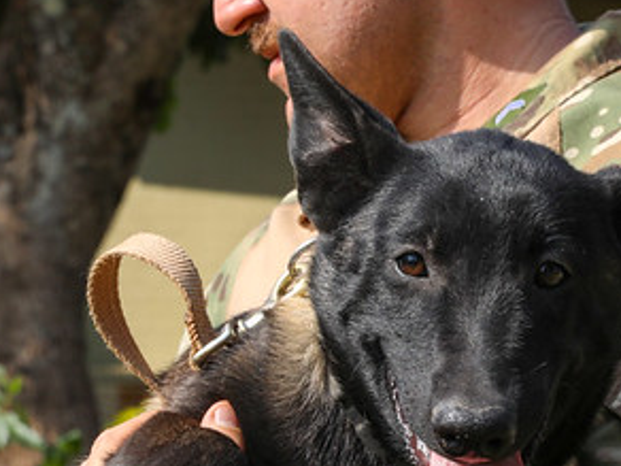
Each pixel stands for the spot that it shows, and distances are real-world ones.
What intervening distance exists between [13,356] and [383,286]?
21.4 feet

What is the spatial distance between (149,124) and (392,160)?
250 inches

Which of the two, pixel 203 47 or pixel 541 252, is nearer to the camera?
pixel 541 252

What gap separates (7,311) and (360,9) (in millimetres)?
6226

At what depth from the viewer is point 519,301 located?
1739mm

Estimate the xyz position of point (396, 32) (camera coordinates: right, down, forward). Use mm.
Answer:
(111, -255, 2219)

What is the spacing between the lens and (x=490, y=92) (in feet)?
7.49

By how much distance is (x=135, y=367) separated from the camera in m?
2.21

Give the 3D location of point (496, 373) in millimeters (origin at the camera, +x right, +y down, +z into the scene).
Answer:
(178, 134, 1644)

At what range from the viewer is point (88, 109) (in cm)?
790

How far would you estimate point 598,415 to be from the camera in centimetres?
188

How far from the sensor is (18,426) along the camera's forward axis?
4.87m

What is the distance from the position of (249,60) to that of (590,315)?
11.5m

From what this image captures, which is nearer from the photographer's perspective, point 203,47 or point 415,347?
point 415,347

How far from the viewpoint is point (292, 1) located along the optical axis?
220 centimetres

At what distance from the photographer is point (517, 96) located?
88.2 inches

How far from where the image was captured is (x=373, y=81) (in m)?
2.26

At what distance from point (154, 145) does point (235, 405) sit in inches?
453

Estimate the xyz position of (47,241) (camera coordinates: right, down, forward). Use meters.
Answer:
(-1.21, 0.04, 8.10)

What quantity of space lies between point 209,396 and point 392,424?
323mm
